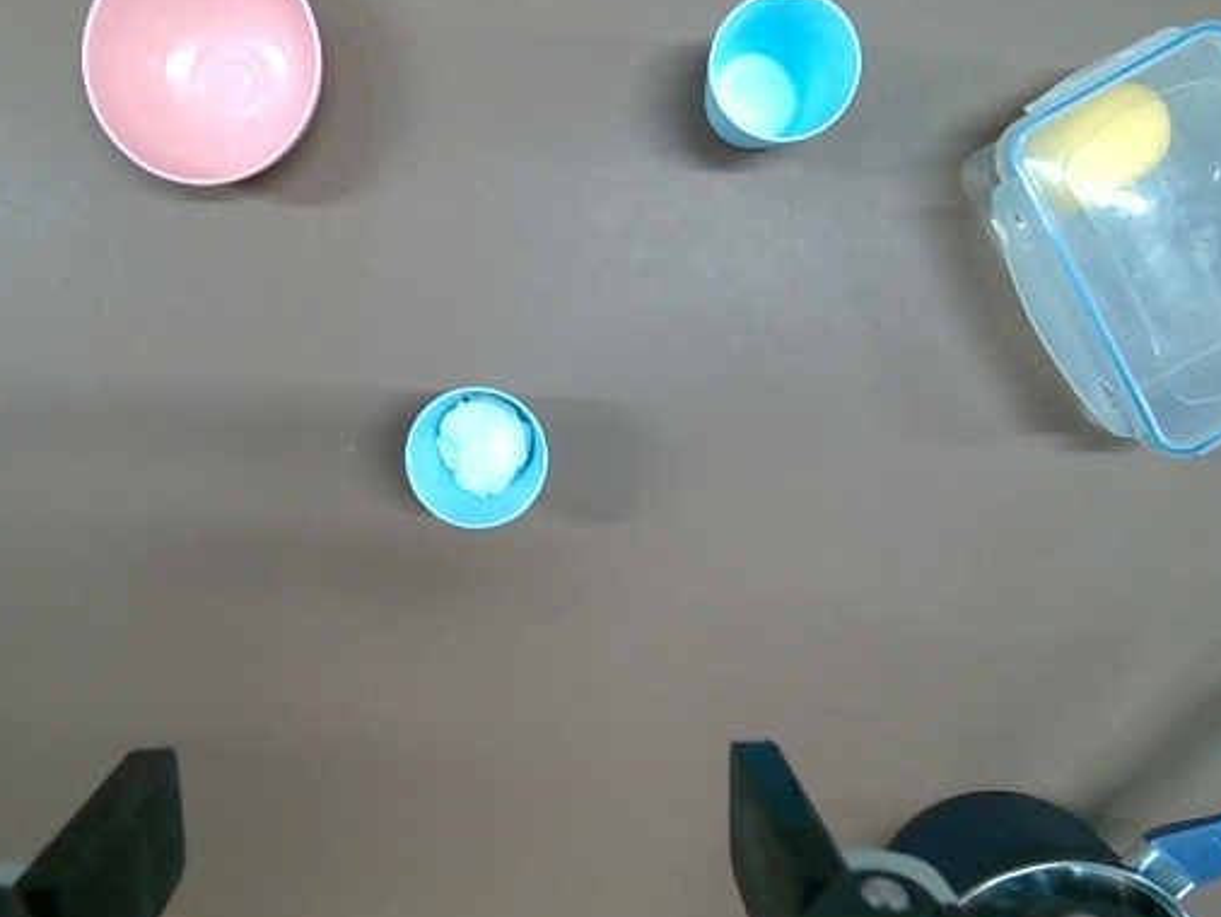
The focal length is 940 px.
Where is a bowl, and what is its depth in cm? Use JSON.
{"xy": [201, 51], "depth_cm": 54.8}
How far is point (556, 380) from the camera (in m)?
0.57
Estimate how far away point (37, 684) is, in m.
0.61
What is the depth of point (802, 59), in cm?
52.3
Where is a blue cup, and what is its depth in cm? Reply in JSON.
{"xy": [785, 61], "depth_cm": 53.5}
